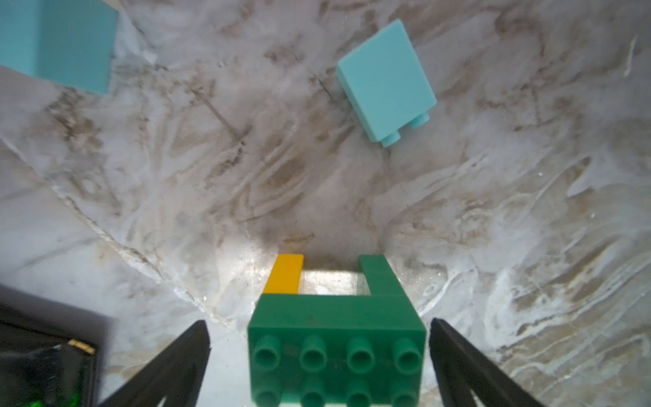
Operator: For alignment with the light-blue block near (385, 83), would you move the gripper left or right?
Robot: right
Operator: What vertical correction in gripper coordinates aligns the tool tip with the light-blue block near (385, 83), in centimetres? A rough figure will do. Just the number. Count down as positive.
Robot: -9
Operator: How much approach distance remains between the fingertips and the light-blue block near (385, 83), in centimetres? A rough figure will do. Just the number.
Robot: 5
